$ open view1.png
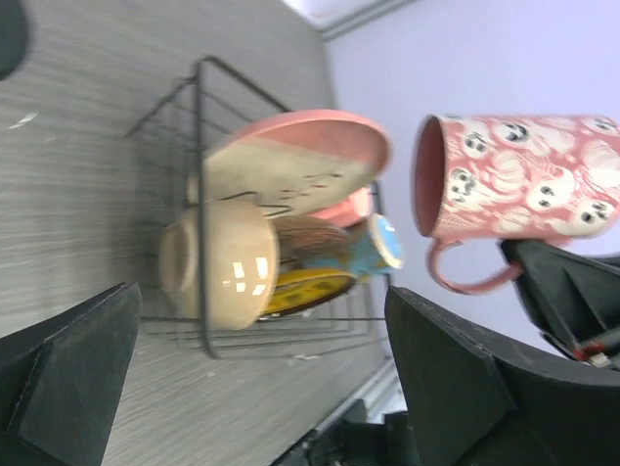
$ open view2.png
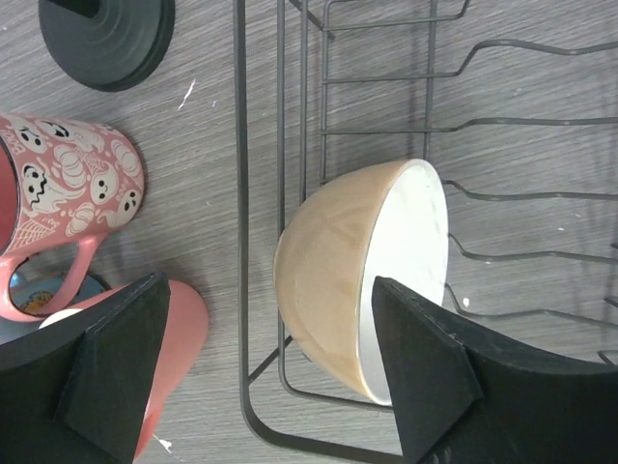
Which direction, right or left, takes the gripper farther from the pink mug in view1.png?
left

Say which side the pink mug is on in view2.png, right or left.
left

